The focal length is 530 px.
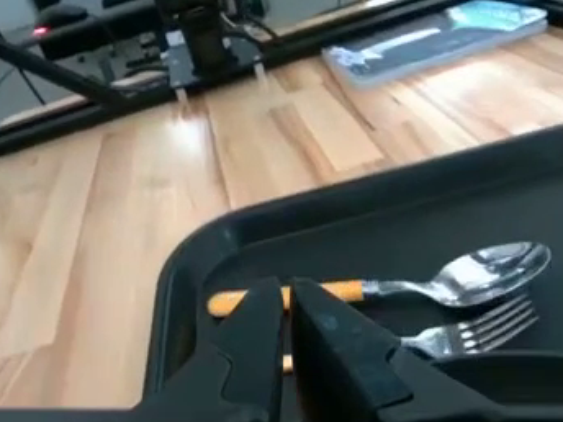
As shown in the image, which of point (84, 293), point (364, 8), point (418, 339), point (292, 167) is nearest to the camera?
point (418, 339)

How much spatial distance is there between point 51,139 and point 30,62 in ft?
0.34

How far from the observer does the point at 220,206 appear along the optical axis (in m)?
0.44

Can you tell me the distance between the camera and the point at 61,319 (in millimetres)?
363

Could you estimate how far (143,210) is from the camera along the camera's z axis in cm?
46.9

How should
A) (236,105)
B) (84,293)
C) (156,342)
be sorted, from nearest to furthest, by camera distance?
1. (156,342)
2. (84,293)
3. (236,105)

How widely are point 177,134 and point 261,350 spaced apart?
0.54 m

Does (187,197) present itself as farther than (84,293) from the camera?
Yes

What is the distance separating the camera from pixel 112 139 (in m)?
0.63

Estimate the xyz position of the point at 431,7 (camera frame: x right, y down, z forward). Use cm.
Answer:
(19.5, -26.8, 70.8)

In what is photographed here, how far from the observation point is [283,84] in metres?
0.65

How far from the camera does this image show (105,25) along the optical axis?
1.02 metres

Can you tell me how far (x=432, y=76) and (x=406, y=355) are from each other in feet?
1.75

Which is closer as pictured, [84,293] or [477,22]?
[84,293]

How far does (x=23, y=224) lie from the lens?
19.70 inches

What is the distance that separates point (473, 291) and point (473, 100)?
274 millimetres

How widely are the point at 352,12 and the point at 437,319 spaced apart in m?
0.59

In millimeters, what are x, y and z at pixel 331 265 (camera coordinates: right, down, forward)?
(31, 35, 346)

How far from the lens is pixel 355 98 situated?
560 millimetres

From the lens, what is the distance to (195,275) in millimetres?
358

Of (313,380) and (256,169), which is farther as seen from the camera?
(256,169)

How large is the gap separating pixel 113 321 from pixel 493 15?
550 millimetres

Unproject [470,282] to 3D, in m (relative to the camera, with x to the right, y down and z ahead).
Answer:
(0.095, 0.036, 0.275)
